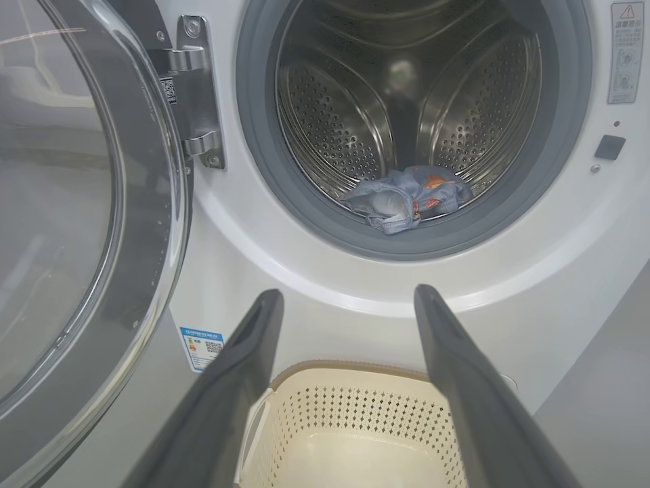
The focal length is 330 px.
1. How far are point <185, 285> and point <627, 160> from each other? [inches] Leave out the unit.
20.1
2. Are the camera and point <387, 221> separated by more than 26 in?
no
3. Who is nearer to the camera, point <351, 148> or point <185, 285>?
point <185, 285>
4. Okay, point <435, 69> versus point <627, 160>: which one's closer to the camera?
point <627, 160>
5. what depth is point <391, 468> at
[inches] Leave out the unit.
18.5
